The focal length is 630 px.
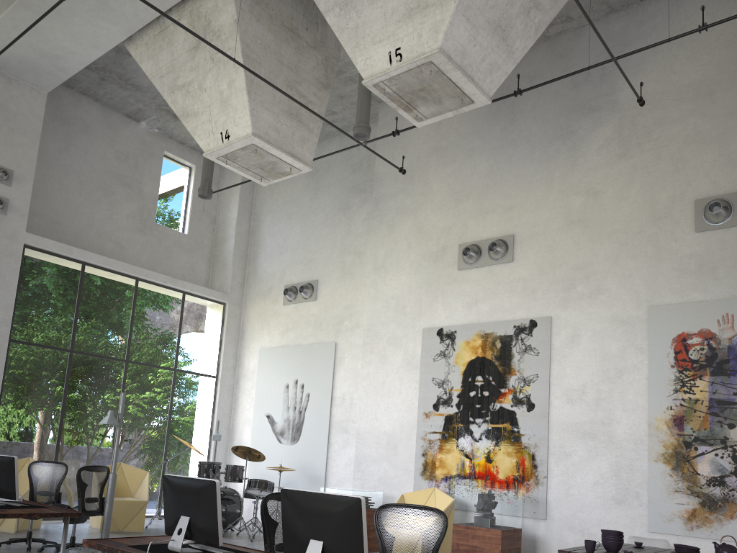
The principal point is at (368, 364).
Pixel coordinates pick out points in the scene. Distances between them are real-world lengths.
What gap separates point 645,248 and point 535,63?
3.92m

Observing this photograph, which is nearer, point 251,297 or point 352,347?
point 352,347

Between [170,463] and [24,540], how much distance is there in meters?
26.5

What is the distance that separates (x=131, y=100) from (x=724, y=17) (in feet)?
35.5

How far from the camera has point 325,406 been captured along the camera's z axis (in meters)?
12.8

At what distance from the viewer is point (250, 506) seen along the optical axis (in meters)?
13.8

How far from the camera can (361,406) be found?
38.4 ft

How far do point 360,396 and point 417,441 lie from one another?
157 cm

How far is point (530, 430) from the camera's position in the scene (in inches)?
374

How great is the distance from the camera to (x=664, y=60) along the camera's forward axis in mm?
9138

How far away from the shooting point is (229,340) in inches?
581

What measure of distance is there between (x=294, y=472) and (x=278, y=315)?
3.58 m

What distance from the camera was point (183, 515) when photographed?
4783 mm

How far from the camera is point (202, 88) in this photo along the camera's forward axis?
9.21 m

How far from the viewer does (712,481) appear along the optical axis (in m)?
7.87

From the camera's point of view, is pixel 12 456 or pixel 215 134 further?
pixel 215 134

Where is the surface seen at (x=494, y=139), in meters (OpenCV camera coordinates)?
(2.15, -3.84, 10.78)

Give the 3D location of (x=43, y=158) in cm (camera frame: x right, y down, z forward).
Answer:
(-638, -405, 1240)

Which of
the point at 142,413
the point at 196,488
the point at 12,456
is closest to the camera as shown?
the point at 196,488

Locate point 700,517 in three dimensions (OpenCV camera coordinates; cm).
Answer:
(415, 191, 789)

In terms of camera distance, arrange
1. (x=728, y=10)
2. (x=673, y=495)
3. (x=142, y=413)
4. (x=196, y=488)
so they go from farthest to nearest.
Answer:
(x=142, y=413) > (x=728, y=10) > (x=673, y=495) > (x=196, y=488)

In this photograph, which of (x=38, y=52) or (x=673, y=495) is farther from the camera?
(x=38, y=52)

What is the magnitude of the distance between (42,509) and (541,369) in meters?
6.89
